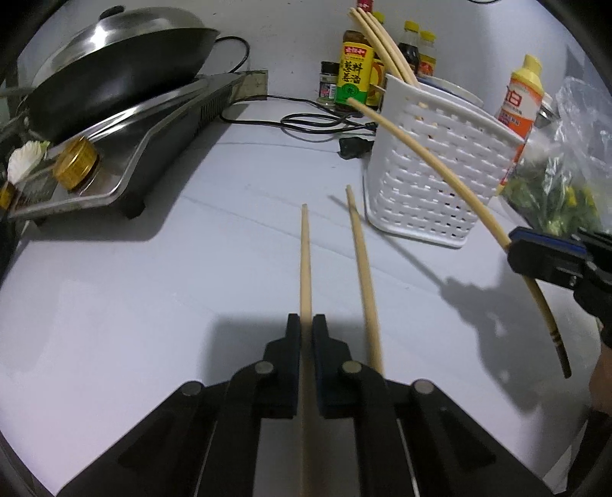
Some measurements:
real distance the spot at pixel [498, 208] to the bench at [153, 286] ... 40.6 cm
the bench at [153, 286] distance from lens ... 13.9 cm
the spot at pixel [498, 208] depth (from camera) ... 24.0 cm
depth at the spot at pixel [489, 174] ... 11.8 cm
